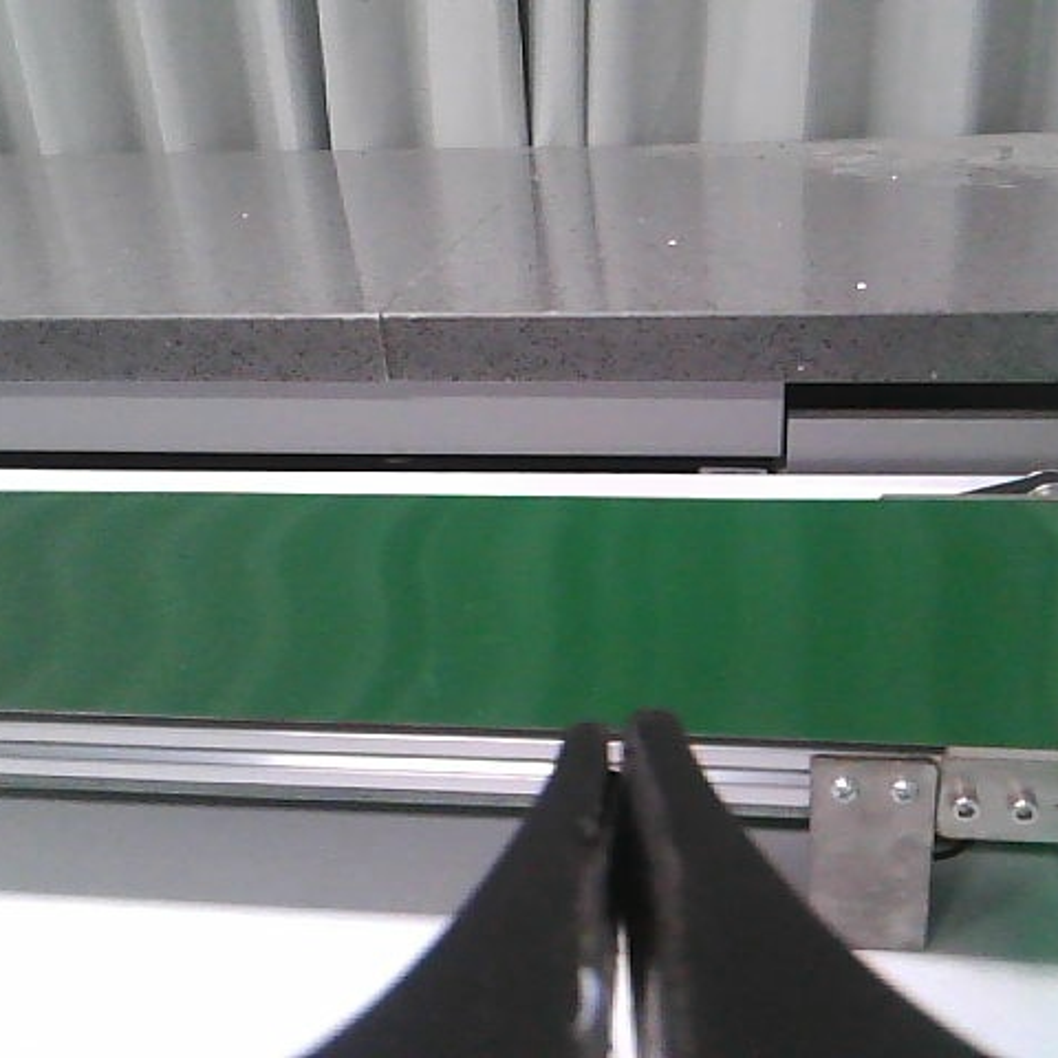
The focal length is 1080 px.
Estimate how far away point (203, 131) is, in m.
1.053
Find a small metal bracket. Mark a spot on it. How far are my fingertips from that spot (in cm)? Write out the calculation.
Where the fingertips would meet: at (634, 799), depth ≈ 11.7 cm
Small metal bracket: at (871, 803), depth ≈ 29.3 cm
Ahead = object depth − fingertip depth = 29.3 − 11.7 = 17.6 cm
Right of the fingertips ≈ 6.5 cm
Down from the fingertips ≈ 4.9 cm
Distance = √(ahead² + right² + down²) = √(17.6² + 6.5² + 4.9²) = 19.4 cm
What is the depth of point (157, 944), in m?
0.334
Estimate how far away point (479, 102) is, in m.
1.019
